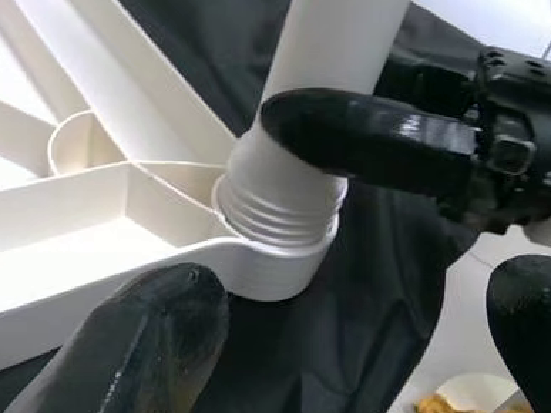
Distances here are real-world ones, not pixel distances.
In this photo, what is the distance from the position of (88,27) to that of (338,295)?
0.228 m

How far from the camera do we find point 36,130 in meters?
0.256

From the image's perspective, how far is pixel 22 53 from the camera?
323 millimetres

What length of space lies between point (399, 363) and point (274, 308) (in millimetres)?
73

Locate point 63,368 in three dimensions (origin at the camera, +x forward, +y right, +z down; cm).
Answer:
(6.7, -2.4, 1.9)

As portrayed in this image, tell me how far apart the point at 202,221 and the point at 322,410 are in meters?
0.096

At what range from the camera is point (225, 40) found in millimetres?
422

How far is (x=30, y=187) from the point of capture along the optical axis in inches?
8.48

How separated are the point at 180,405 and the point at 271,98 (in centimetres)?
14.3

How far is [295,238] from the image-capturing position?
240 millimetres

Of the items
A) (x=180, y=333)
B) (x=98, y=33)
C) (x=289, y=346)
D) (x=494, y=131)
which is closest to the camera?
(x=180, y=333)

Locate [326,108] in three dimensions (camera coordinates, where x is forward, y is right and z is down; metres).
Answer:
(0.195, 0.017, -0.033)

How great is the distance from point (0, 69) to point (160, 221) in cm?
13.8

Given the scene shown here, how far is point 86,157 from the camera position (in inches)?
10.57

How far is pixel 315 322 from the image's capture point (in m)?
0.273

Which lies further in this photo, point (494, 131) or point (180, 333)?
point (494, 131)

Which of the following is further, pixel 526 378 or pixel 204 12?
pixel 204 12

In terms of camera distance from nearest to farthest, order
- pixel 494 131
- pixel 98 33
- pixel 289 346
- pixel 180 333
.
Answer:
pixel 180 333 → pixel 494 131 → pixel 289 346 → pixel 98 33

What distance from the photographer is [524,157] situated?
0.609 ft

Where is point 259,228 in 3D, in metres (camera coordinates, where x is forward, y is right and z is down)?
(0.235, -0.006, 0.009)

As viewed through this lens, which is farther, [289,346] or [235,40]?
[235,40]

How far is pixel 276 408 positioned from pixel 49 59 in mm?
208

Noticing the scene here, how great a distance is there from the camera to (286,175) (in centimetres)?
22.1
